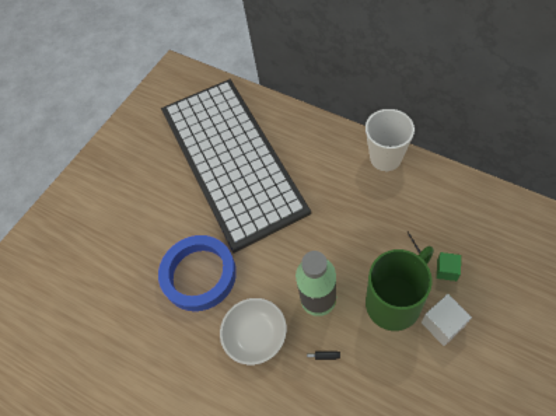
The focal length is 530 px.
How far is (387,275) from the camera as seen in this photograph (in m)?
0.724

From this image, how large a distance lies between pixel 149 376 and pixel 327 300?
0.254 meters

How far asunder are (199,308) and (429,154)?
423mm

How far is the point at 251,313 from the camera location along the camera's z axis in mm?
732

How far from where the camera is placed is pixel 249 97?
917 millimetres

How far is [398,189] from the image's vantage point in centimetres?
80.2

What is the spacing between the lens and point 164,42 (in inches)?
75.10

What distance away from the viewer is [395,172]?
0.817 m

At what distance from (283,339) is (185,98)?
45.1 cm

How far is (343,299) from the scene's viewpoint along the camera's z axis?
2.404 ft

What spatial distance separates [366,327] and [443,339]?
10.2 centimetres

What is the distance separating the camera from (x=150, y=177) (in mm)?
861

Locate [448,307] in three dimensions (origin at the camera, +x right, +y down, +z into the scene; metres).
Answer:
(0.221, 0.129, 0.669)

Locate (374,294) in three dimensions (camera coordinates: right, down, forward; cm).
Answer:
(11.7, 10.4, 62.9)

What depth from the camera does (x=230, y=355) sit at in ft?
2.273

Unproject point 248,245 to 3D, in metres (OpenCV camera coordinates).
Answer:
(-0.042, 0.055, 0.783)

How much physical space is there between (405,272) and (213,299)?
0.861 ft
